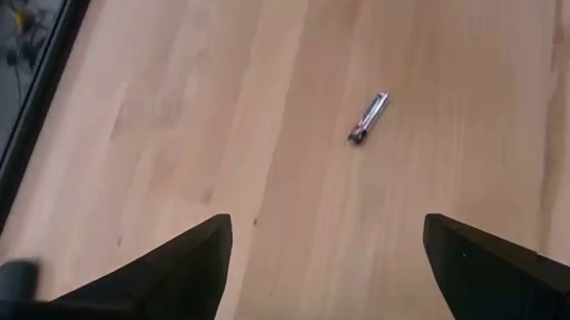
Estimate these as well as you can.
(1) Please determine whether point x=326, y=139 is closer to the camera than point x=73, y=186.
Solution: Yes
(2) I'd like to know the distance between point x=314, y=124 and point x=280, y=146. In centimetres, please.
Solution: Around 3.4 centimetres
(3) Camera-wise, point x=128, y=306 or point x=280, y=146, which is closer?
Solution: Point x=128, y=306
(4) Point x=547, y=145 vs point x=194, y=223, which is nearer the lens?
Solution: Point x=547, y=145
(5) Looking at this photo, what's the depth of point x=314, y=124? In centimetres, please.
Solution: Around 27.6 centimetres
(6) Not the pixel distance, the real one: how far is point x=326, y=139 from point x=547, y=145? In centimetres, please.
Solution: Around 14.8 centimetres
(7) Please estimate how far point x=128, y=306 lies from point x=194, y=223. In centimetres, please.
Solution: Around 24.4 centimetres
